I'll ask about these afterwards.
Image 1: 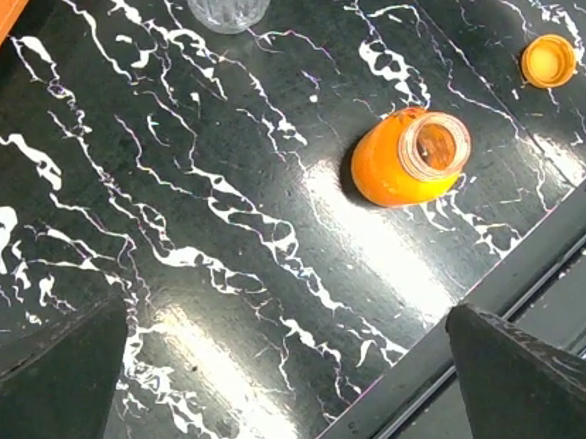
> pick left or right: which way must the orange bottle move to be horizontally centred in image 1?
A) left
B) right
A
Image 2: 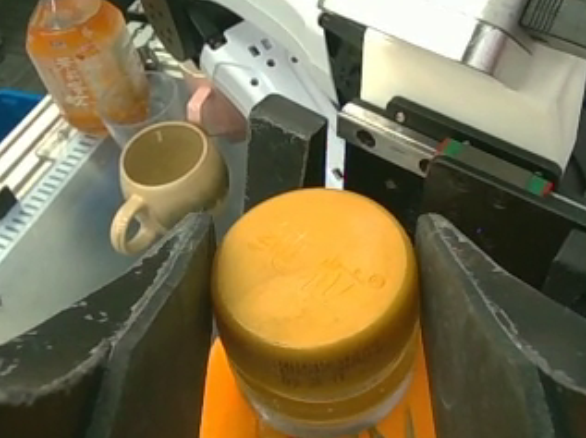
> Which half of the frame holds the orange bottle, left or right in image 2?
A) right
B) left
B
